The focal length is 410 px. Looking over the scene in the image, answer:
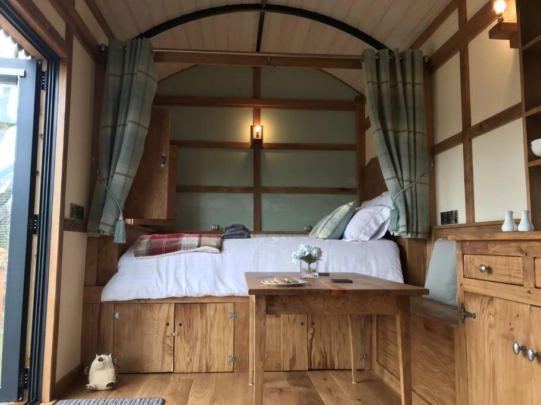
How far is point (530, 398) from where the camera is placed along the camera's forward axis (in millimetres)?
1358

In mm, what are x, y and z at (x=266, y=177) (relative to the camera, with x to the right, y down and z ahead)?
(-48, -296, 4750)

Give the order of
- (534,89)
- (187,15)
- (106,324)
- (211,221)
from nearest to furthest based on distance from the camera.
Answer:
1. (534,89)
2. (106,324)
3. (187,15)
4. (211,221)

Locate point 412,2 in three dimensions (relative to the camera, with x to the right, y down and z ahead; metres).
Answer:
(1.10, -1.56, 3.18)

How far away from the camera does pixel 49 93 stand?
2.43 meters

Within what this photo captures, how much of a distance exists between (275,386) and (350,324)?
0.65 metres

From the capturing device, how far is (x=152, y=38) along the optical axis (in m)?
3.91

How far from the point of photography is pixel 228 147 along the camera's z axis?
473 centimetres

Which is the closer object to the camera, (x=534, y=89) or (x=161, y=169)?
(x=534, y=89)

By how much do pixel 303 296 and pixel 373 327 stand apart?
4.62 feet

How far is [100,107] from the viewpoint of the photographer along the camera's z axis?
3033 mm

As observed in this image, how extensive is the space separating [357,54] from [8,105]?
3208 millimetres

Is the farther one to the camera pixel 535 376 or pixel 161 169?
pixel 161 169

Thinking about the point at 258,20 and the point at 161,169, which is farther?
the point at 258,20

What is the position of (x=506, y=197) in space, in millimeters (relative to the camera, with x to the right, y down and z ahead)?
(1366, -31, 2367)

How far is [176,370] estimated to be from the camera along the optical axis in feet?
9.46

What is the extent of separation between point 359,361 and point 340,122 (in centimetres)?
281

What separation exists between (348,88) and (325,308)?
12.0ft

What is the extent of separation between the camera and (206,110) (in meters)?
4.77

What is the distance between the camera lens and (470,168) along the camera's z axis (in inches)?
108

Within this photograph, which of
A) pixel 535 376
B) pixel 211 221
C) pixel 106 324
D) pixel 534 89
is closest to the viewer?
pixel 535 376

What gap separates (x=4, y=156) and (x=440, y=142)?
2.93 meters

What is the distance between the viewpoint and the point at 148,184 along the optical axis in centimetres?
329
